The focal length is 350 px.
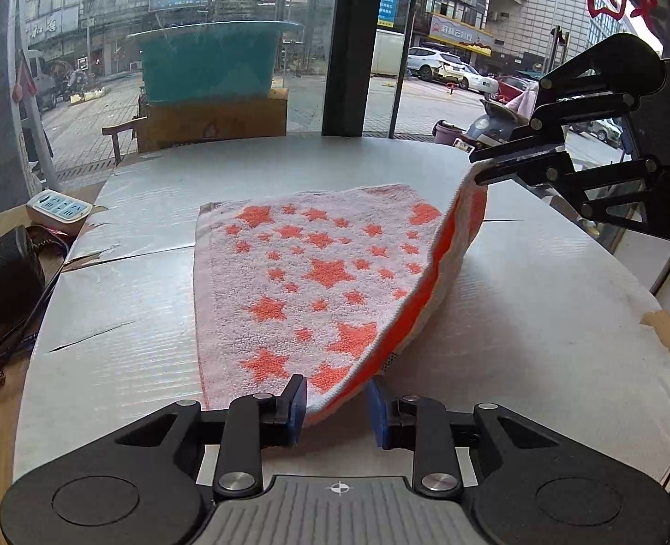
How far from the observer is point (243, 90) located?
592mm

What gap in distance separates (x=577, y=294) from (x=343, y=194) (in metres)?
0.273

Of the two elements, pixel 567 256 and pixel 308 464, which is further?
pixel 567 256

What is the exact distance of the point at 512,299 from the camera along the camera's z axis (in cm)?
26.6

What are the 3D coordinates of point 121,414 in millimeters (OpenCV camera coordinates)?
(-118, 76, 152)

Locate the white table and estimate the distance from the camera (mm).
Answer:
(135, 300), 222 mm

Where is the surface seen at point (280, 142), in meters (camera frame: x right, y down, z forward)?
(-0.088, -0.211, 0.528)

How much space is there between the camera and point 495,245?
0.335m

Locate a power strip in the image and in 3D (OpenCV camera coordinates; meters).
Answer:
[59,207], at (-0.362, -0.094, 0.343)

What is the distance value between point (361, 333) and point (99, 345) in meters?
0.174

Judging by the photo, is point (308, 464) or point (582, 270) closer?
point (308, 464)

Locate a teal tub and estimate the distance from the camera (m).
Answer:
[209, 60], 0.517 m

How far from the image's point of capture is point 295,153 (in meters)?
0.486

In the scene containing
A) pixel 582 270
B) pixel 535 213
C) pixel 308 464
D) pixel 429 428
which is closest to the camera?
pixel 429 428

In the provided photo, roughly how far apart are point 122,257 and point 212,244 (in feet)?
0.276

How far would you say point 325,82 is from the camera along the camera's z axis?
592 millimetres

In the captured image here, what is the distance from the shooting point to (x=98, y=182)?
0.426 meters

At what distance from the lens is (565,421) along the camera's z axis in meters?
0.175

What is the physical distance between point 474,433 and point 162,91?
27.36 inches

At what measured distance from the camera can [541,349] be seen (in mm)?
224
